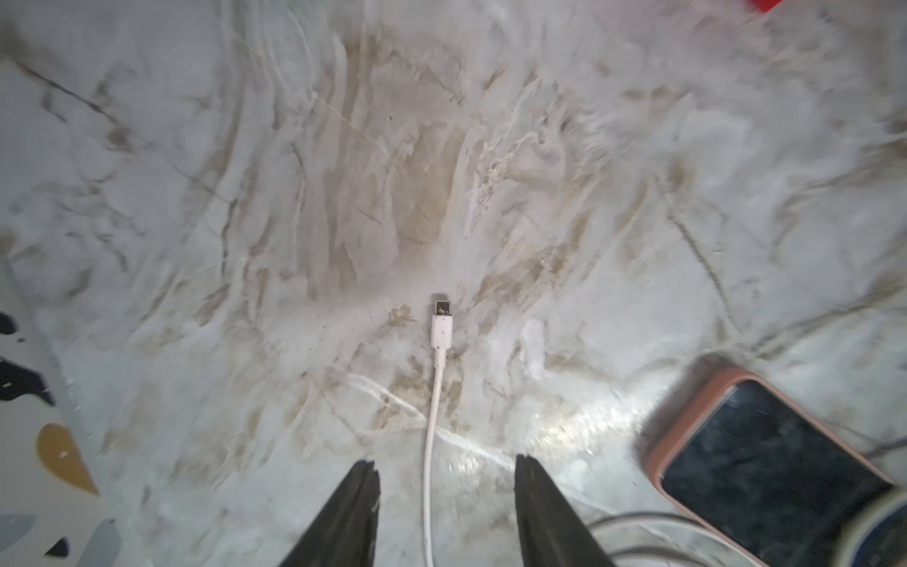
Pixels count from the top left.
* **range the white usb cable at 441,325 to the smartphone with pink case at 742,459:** 17 cm
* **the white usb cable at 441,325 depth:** 16 cm
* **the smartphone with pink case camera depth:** 16 cm
